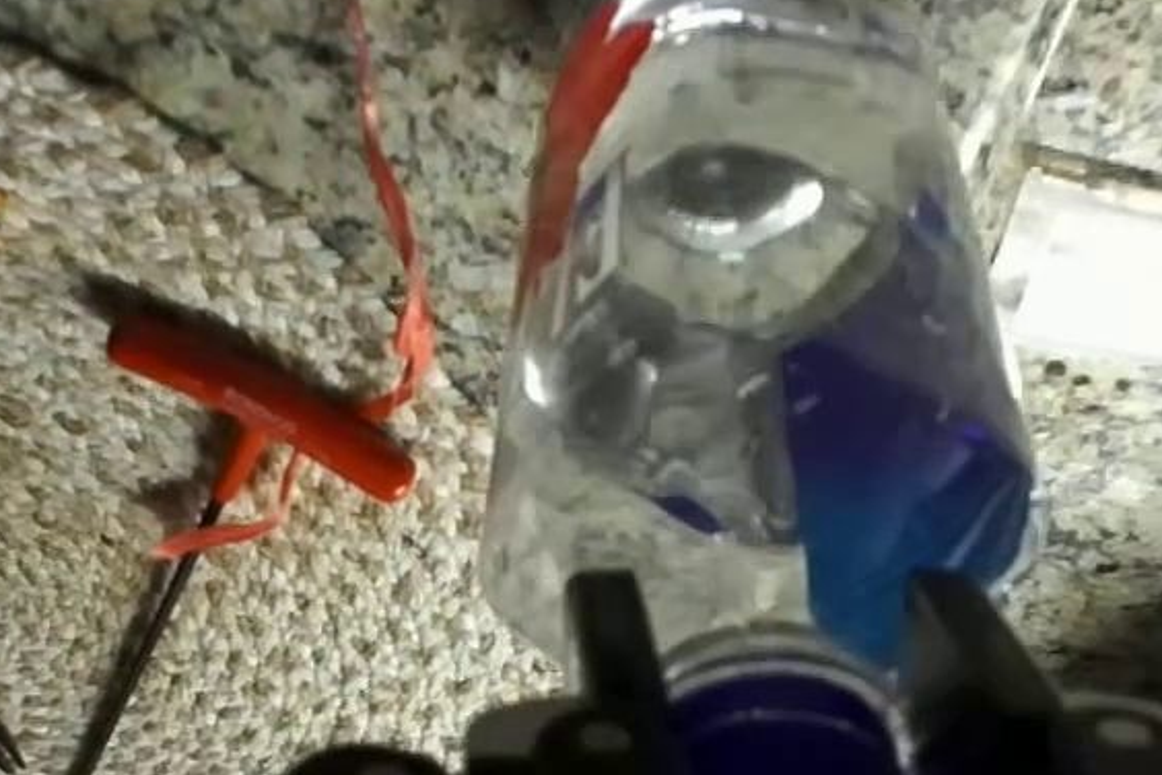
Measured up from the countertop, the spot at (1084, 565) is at 0.0 centimeters.
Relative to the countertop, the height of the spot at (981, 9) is 11.5 centimeters.
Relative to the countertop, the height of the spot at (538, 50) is 11.5 centimeters.
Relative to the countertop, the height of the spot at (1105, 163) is 0.0 centimeters.
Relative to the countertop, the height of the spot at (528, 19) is 11.4 centimeters.
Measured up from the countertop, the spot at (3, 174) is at 11.9 centimeters.
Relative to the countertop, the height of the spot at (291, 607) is 11.8 centimeters.
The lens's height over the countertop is 39.3 centimeters.
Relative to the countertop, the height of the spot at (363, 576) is 11.7 centimeters.
